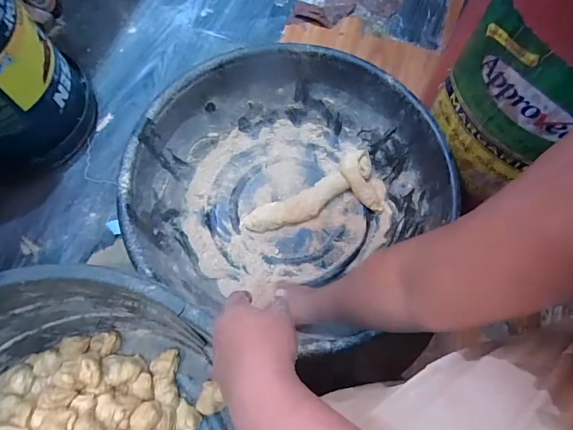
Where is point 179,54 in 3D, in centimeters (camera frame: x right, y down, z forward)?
(-26.1, -39.0, 92.1)

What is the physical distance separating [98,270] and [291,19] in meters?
0.782

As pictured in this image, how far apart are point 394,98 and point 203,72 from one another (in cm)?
35.7

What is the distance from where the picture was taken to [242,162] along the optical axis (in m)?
0.800

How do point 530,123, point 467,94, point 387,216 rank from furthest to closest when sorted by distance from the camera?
point 387,216
point 467,94
point 530,123

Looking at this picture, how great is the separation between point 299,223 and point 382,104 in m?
0.284

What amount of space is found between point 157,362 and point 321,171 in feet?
1.559

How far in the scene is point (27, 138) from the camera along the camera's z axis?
0.712 m

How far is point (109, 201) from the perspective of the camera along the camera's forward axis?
77.5 centimetres

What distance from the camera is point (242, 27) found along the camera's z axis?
3.134 ft

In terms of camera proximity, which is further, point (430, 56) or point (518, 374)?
point (430, 56)

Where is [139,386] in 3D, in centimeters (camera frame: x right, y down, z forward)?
(-23.6, 27.6, 61.2)

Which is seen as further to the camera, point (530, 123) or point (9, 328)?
point (9, 328)

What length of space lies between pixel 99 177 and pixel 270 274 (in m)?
0.407

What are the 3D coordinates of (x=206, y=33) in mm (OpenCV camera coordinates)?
(-195, -445, 929)

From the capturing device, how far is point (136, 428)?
0.585 metres

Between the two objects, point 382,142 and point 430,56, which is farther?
point 430,56

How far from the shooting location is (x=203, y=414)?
0.617 meters

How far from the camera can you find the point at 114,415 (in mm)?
580

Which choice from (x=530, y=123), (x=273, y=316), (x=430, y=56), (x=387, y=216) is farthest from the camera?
(x=430, y=56)

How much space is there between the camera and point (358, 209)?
768mm

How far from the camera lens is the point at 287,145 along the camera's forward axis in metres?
0.823

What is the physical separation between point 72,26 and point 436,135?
873 millimetres
